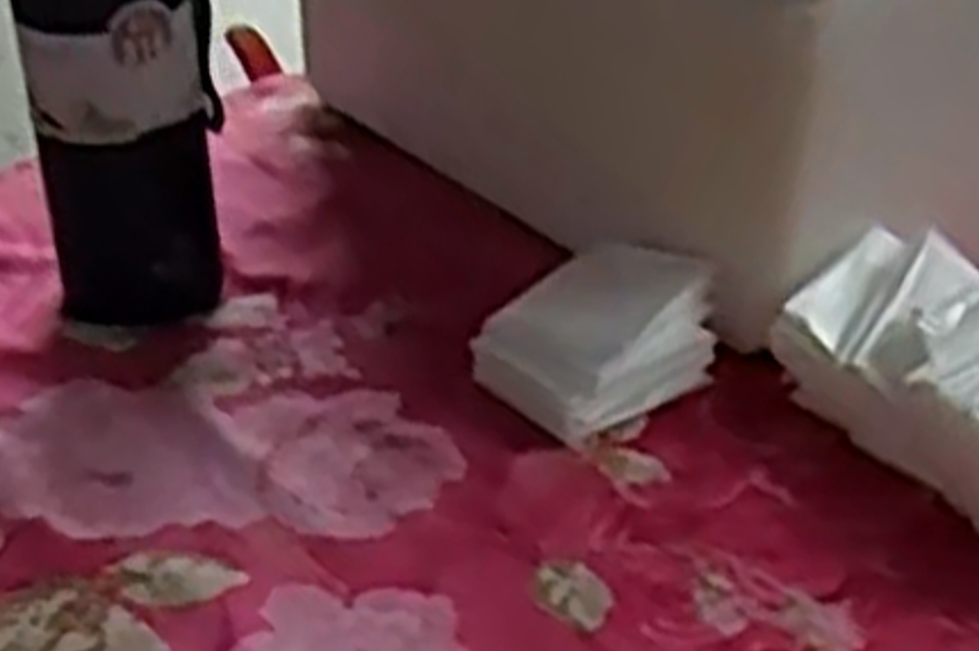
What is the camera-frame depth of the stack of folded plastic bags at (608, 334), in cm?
77.2
